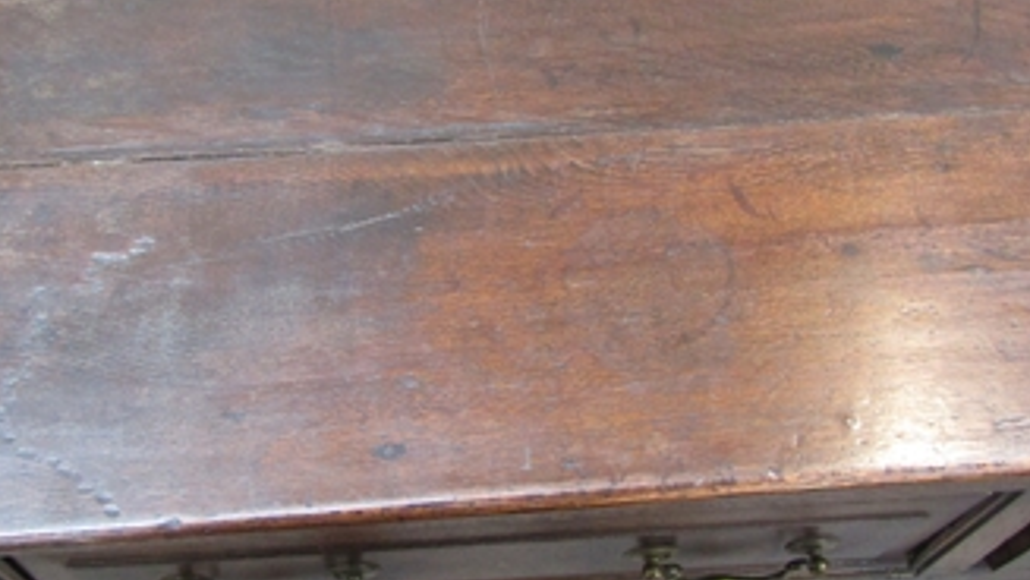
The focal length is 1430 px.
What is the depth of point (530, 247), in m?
0.820
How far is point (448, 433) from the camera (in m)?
0.766
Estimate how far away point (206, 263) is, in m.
0.811
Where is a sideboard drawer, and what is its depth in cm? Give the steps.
Location: (515, 556)
Endpoints: (23, 575), (996, 499)
Apparent span = √((996 − 23)² + (575 − 499)²) = 976 px
Actual span ≈ 58.5 cm
Distance from the camera = focal length × actual span / apparent span = 1430 × 58.5 / 976 = 85.7 cm
